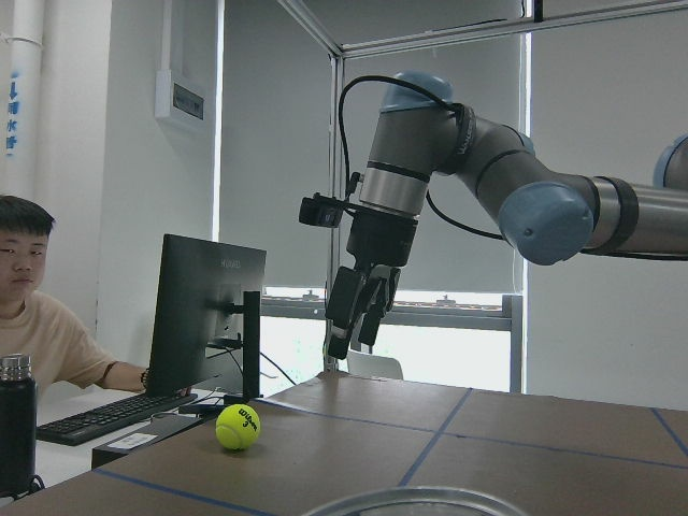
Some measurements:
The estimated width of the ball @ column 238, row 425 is 6.7 cm.
